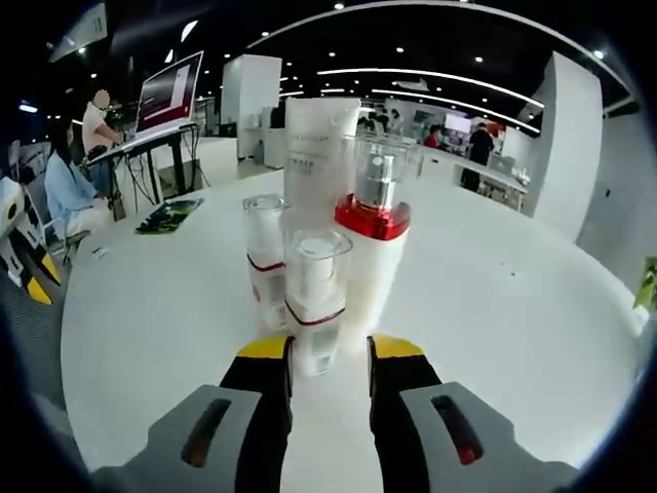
Question: Is pixel <423, 410> at a shallower depth than pixel <442, 171>? (yes/no)
Answer: Yes.

Question: Estimate how far from the lens pixel <481, 148> is.
Answer: 2.863 meters or so.

Question: depth of pixel <350, 174>
Answer: 0.119 meters or so.

